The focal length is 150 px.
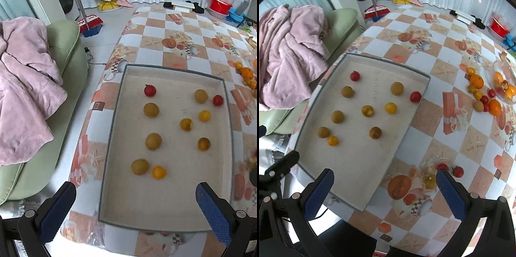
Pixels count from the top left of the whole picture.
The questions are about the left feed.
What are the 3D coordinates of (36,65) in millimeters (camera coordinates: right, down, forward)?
(-302, -212, 375)

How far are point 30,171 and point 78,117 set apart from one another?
448 millimetres

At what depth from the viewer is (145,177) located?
0.741 ft

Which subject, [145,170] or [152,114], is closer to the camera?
[145,170]

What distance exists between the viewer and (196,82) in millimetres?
280

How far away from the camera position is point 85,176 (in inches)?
9.27

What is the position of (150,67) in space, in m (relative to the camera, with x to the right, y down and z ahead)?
(0.041, -0.123, 0.272)

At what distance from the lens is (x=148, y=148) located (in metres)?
0.229

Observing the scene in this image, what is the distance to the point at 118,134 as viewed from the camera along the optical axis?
258 millimetres

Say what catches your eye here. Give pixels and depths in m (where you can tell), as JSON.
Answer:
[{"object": "pink blanket", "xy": [0, 86]}, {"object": "green sofa", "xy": [68, 50], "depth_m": 0.605}, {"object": "grey rectangular tray", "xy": [111, 145], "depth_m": 0.233}]

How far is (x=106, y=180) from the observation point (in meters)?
0.216

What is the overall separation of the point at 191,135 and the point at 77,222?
257 mm

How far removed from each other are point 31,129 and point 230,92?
0.591m

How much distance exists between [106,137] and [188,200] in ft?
0.592

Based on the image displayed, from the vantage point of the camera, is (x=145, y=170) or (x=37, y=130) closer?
(x=145, y=170)

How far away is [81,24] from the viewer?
1.138m

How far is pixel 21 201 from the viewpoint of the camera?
467 millimetres

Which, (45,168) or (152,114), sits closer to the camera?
(152,114)
